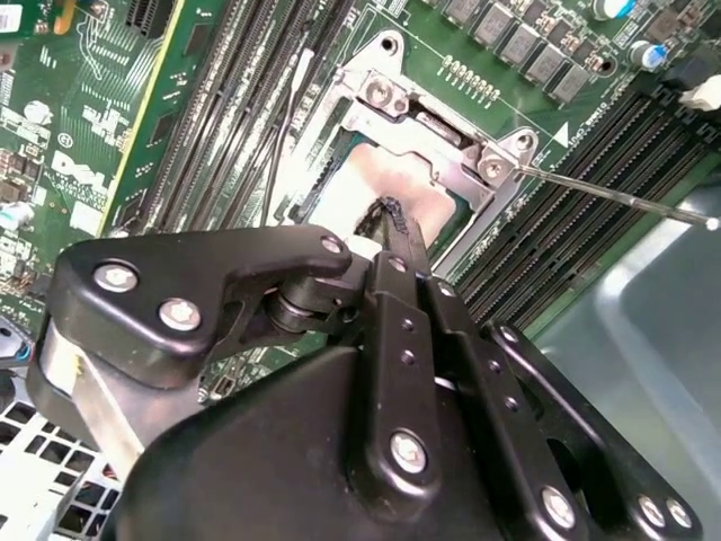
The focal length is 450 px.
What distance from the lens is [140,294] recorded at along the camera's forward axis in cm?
7.2

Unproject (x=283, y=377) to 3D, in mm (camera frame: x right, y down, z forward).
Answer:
(-13, 19, 77)

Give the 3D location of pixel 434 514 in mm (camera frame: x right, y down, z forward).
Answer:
(11, 36, 65)

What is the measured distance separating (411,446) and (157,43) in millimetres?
146

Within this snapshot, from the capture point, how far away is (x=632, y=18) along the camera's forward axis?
0.440 ft

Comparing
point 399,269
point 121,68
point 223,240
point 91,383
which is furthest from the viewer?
point 121,68

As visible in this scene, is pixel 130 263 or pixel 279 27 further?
pixel 279 27

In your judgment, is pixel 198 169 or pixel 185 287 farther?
pixel 198 169

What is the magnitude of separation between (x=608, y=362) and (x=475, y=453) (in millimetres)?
105

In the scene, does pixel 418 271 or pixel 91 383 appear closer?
pixel 91 383

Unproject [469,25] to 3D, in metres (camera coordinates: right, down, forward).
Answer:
(0.033, -0.072, 0.132)

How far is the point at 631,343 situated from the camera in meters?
0.157

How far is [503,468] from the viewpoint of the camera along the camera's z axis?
7.3 centimetres

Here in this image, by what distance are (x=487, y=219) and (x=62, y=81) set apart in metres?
0.157

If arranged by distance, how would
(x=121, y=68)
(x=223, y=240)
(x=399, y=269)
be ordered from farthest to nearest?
(x=121, y=68)
(x=399, y=269)
(x=223, y=240)

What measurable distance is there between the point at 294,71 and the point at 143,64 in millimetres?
51

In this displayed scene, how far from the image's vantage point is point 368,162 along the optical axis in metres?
0.154

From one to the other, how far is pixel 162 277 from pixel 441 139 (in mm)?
106

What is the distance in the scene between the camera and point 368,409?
70mm

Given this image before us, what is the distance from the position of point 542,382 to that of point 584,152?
0.278 feet

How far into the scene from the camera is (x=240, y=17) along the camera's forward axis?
0.449 ft

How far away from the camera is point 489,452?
0.078 m

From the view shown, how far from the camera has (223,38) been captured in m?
0.139
